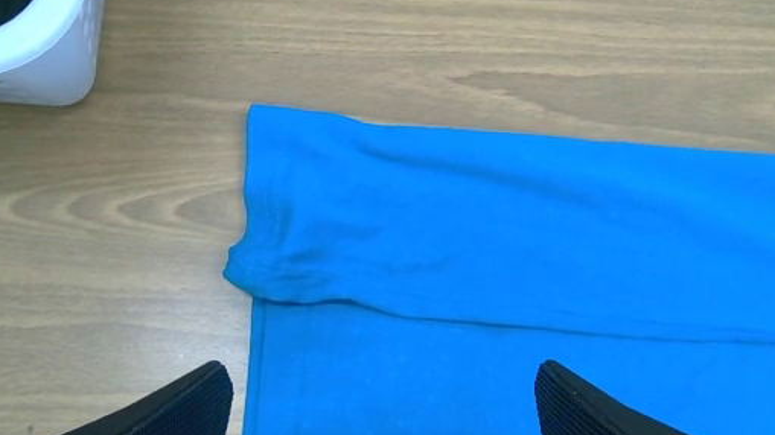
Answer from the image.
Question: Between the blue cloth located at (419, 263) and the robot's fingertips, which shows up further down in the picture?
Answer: The robot's fingertips.

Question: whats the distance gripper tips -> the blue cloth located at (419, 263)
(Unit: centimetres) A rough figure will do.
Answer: 15 cm.

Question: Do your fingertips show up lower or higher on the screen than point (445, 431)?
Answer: Higher.

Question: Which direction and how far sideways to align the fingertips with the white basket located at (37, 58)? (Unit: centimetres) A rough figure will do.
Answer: Left 11 cm.

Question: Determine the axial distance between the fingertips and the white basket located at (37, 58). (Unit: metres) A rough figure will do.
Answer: 0.10 m.

